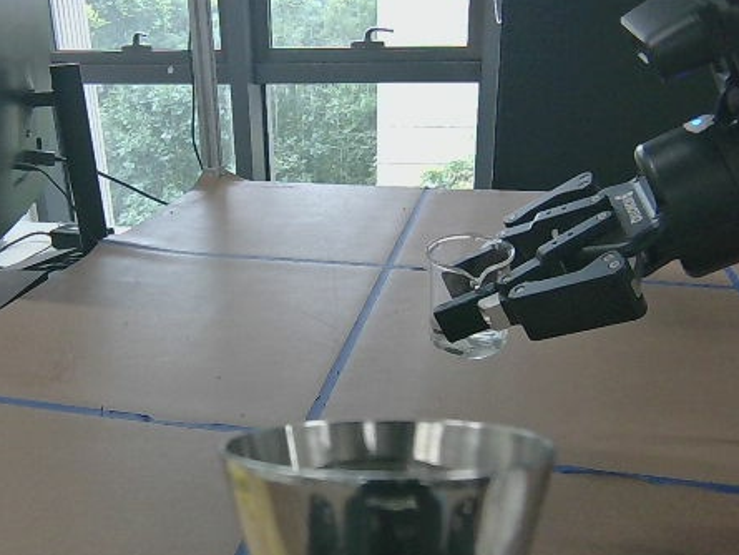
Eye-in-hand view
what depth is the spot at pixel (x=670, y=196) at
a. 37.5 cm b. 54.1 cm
a

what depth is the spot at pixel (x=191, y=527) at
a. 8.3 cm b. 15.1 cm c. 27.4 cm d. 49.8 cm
d

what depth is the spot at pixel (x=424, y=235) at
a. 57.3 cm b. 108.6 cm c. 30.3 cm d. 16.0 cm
b

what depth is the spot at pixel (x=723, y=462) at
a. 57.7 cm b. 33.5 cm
a

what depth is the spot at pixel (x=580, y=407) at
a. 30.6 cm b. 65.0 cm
b

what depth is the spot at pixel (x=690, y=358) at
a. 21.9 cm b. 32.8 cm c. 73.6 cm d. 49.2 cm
c

